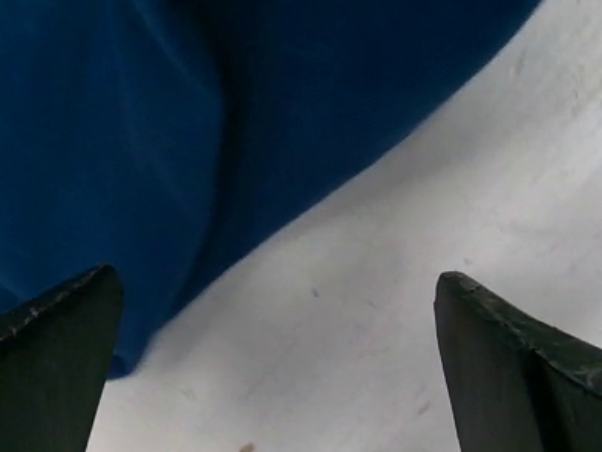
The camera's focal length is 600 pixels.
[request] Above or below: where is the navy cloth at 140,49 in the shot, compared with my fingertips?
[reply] above
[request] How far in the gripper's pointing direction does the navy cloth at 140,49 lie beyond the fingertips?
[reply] ~5.7 cm
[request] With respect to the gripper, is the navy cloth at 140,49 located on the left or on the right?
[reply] left
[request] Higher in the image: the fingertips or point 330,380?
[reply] the fingertips
